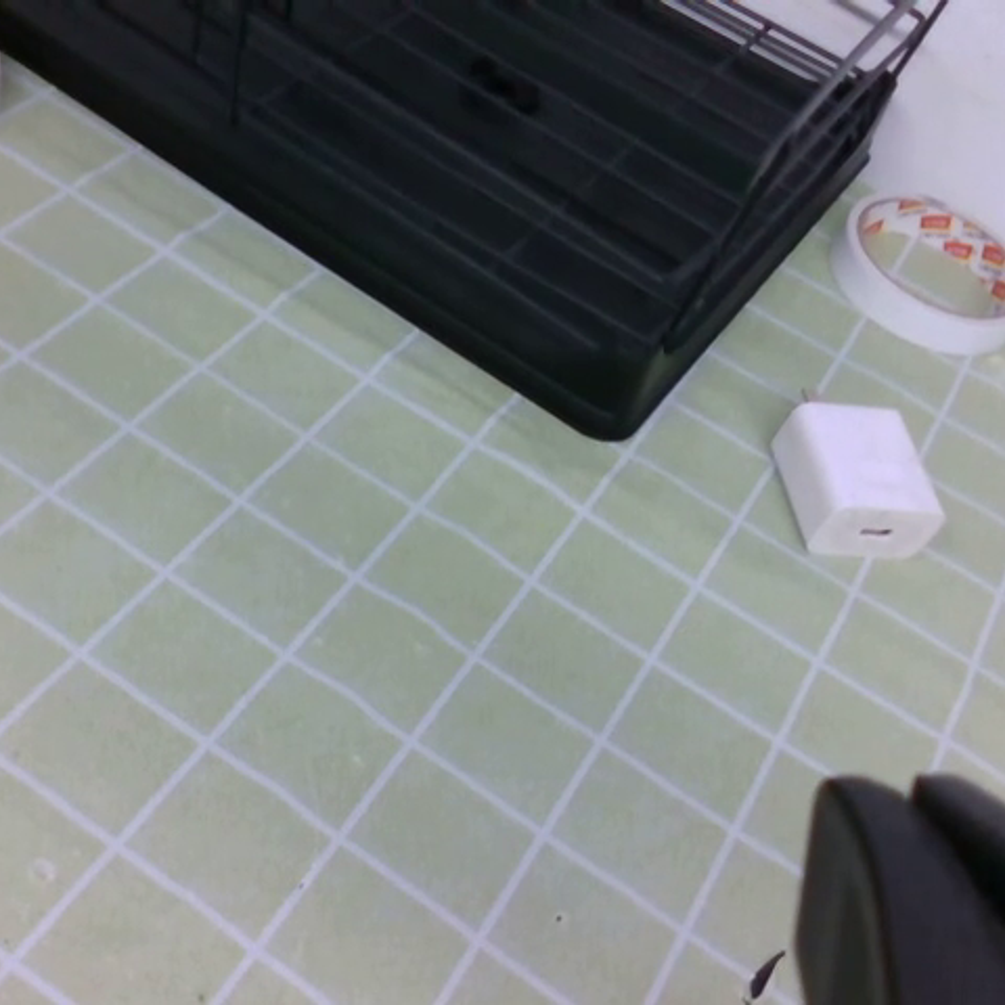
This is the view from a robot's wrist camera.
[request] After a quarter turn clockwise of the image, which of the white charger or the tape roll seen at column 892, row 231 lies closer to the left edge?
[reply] the white charger
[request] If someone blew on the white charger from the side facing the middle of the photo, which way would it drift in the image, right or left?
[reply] right
